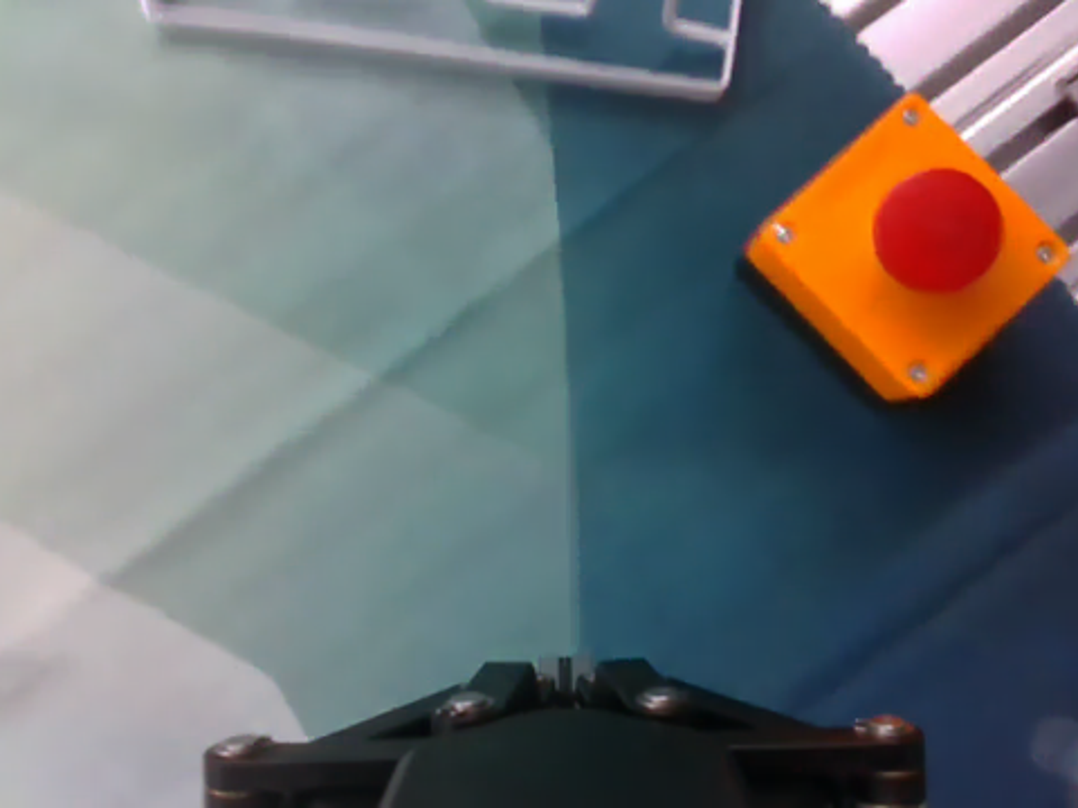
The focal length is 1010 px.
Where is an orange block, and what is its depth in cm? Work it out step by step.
Pixel: (908, 254)
Endpoints: (822, 336), (992, 170)
Size in pixels = √((992 − 822)² + (336 − 170)²) = 238 px
Real size ≈ 7.8 cm
Depth = focal length × real size / size in pixels = 1010 × 7.8 / 238 = 33.1 cm
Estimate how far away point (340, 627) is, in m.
0.400
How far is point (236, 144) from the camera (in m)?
0.403
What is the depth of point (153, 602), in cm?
40.1
